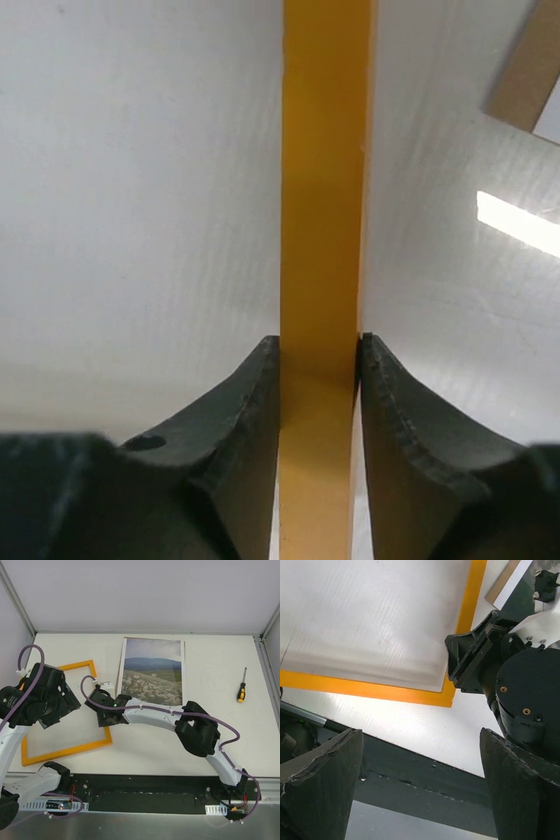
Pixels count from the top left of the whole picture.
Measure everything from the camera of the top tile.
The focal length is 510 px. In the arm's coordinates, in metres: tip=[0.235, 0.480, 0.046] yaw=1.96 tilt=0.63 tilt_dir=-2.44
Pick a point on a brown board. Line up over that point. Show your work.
Brown board: pixel (543, 64)
Where the gripper would land: (322, 345)
Offset right in the image ~ 0.057 m
Offset up in the image ~ 0.078 m
Image right, in the arm's axes = (cos(yaw), sin(yaw)) = (cos(1.96), sin(1.96)) = (-0.379, 0.925)
Image up, in the arm's axes = (-sin(yaw), cos(yaw)) = (-0.925, -0.379)
Move = offset right * image right + offset up * image up = 0.057 * (-0.379, 0.925) + 0.078 * (-0.925, -0.379) = (-0.094, 0.023) m
Target = tip + move = (0.235, 0.480) + (-0.094, 0.023) = (0.141, 0.503) m
Distance to move = sqrt((-0.094)**2 + 0.023**2) = 0.097 m
Already lined up (within 0.02 m)? 0.097 >= 0.02, so no
